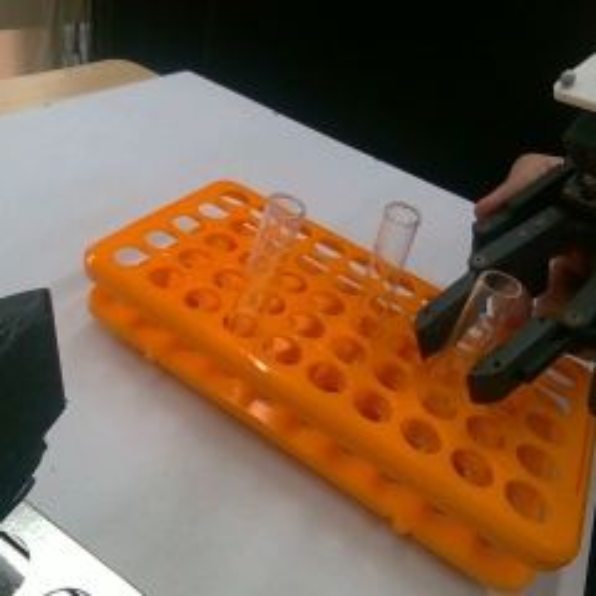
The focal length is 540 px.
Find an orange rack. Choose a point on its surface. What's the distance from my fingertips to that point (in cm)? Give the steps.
Where the fingertips would meet: at (315, 307), depth ≈ 11.2 cm
Orange rack: at (470, 473), depth ≈ 21.9 cm
Ahead = object depth − fingertip depth = 21.9 − 11.2 = 10.7 cm
Right of the fingertips ≈ 7.3 cm
Down from the fingertips ≈ 6.9 cm
Straight-line distance = √(ahead² + right² + down²) = √(10.7² + 7.3² + 6.9²) = 14.7 cm
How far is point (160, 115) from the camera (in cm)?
51.0
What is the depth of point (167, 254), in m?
0.27
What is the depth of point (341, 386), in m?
0.24
